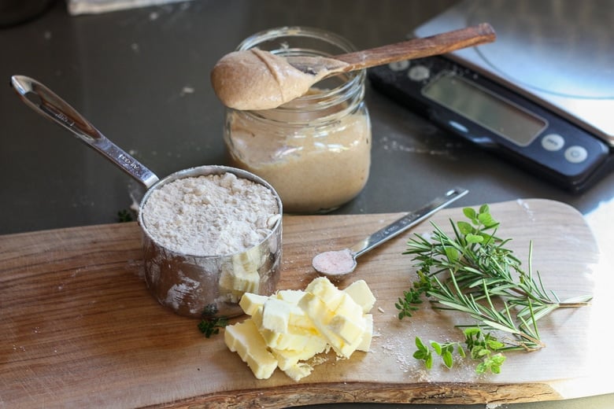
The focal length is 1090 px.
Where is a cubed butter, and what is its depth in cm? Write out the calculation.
Position in the image: (301, 327)
Edge pixels: (227, 346), (372, 305)
Size in the image = sqrt((372 - 227)^2 + (346 - 305)^2) = 151 px
Physical size ≈ 8.3 cm
Distance from the camera = focal length * physical size / size in the image = 1090 * 8.3 / 151 = 59.9 cm
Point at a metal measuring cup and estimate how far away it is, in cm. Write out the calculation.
Position in the image: (164, 262)
Edge pixels: (13, 75), (271, 292)
Size in the image = sqrt((271 - 13)^2 + (292 - 75)^2) = 337 px
Physical size ≈ 19.4 cm
Distance from the camera = focal length * physical size / size in the image = 1090 * 19.4 / 337 = 62.7 cm
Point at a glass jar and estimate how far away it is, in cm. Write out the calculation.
Position in the image: (306, 130)
Edge pixels: (300, 27), (311, 211)
Size in the image = sqrt((311 - 300)^2 + (211 - 27)^2) = 184 px
Physical size ≈ 11.9 cm
Distance from the camera = focal length * physical size / size in the image = 1090 * 11.9 / 184 = 70.5 cm
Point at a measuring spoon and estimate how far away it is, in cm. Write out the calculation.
Position in the image: (378, 237)
Edge pixels: (316, 270), (464, 189)
Size in the image = sqrt((464 - 316)^2 + (270 - 189)^2) = 169 px
Physical size ≈ 10.5 cm
Distance from the camera = focal length * physical size / size in the image = 1090 * 10.5 / 169 = 67.7 cm
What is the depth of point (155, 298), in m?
0.650
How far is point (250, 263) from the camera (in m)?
0.624
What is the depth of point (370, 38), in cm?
90.8
